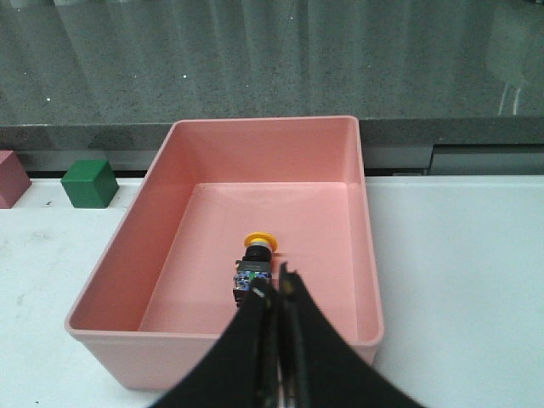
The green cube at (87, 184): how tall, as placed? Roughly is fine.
48 mm
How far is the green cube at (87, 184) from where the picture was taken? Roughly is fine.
558 mm
